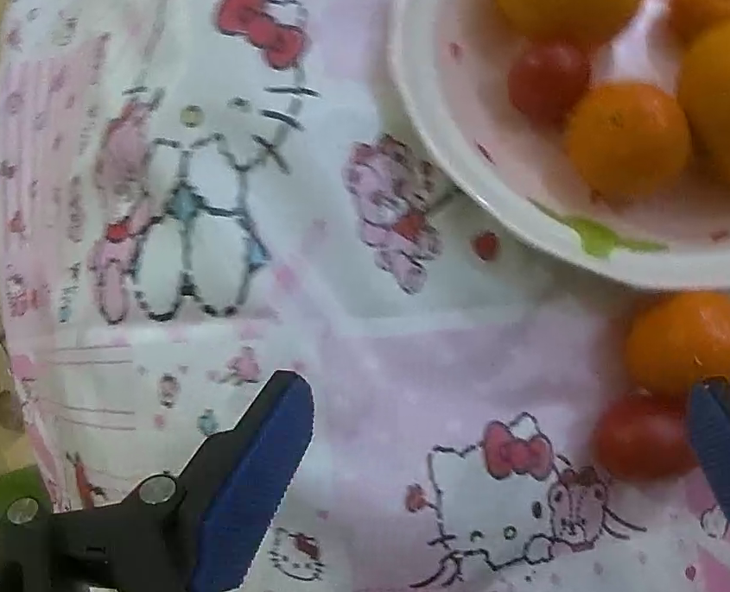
### Using depth, how far is the surface at 625,382 from the surface at 485,459, in millimeters? A rough figure will do. Say it as you would aloud.
fifty-five millimetres

### How much distance lies between the surface at 390,148 and the surface at 422,586, point to point, in millimeters? A rough figure will do. Say it as you would aloud.
one hundred forty-eight millimetres

### What distance separates the surface at 510,94 from the camera, in millimeters? A rough figure will do. Say it as you would aloud.
one hundred seventy-nine millimetres

### Find the real distance, not the image one, between the surface at 510,94 and the surface at 283,522. Give it in millimeters. A rough figure will do. Say it as you would aloud.
one hundred sixty-eight millimetres

### What is the depth value of the surface at 422,586, in millimeters? A rough figure will do. Say it as you would aloud.
one hundred fifty-four millimetres

### Looking at this photo, what's the depth of the surface at 625,382, in millimeters? A rough figure will do. Say it as you would aloud.
one hundred sixty-three millimetres

